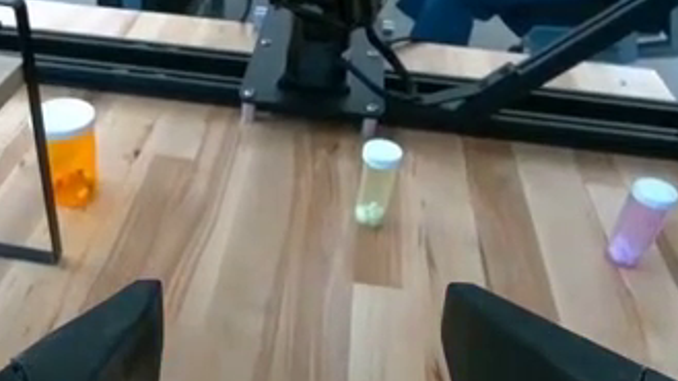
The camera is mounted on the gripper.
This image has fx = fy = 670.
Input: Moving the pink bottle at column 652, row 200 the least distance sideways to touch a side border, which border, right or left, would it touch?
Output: Right.
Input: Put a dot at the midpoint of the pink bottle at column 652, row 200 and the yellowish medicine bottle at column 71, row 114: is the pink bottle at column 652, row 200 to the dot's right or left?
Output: Right.
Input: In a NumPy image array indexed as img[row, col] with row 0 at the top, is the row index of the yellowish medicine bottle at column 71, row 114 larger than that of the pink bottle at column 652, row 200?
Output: No.
